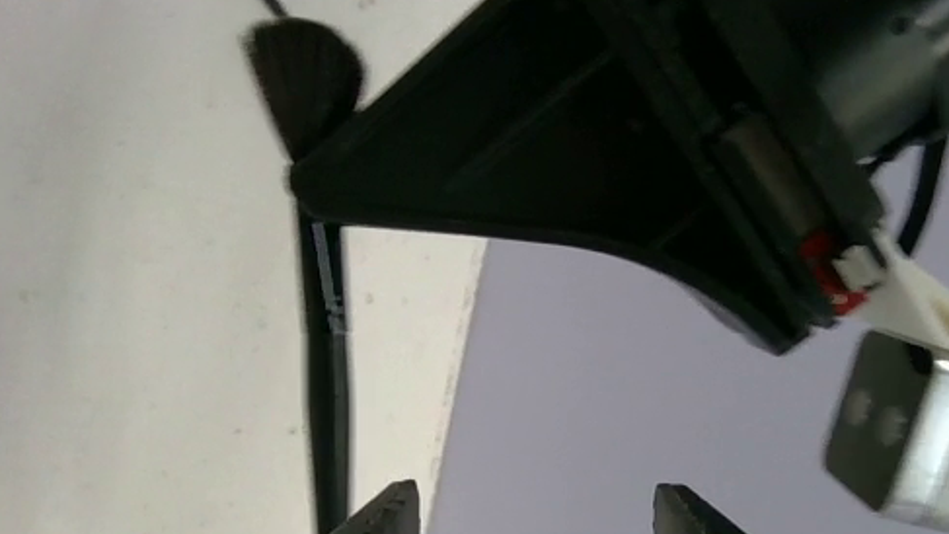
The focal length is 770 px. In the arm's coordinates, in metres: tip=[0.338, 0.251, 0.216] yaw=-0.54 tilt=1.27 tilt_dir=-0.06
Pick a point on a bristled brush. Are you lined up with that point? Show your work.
Bristled brush: at (308, 73)
Going straight down, the gripper lands: left of the image
Offset right in the image ~ 0.036 m
Offset up in the image ~ 0.078 m
Image right, in the arm's axes = (cos(yaw), sin(yaw)) = (cos(-0.54), sin(-0.54)) = (0.858, -0.514)
Image up, in the arm's axes = (-sin(yaw), cos(yaw)) = (0.514, 0.858)
Move = offset right * image right + offset up * image up = 0.036 * (0.858, -0.514) + 0.078 * (0.514, 0.858) = (0.071, 0.048) m
New position = tip + move = (0.338, 0.251) + (0.071, 0.048) = (0.409, 0.299) m
Length of the move = sqrt(0.071**2 + 0.048**2) = 0.086 m
Lined up (within 0.02 m)? 0.086 >= 0.02, so no
